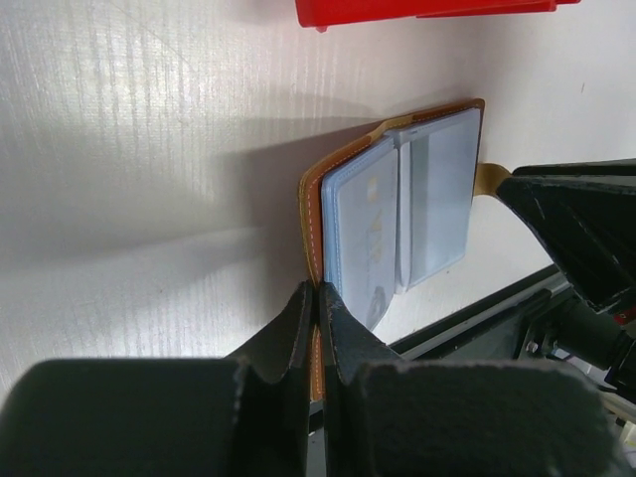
Is pixel column 459, row 62 nearer the camera than pixel column 324, row 15 is? Yes or no? -> no
Give me the depth of pixel column 614, row 33. Report lengths in meters. No need to be exact. -> 0.29 m
camera-to-pixel column 510, row 21 minus camera-to-pixel column 202, row 156? Report lengths in meters. No need to be exact. -> 0.08 m
Looking at this photo, what's the depth of pixel column 278, row 148? Report lengths in meters. No need to be exact. -> 0.15 m
Would you say pixel column 27, row 364 sits under 0.2 m away from the camera? Yes or no? -> yes
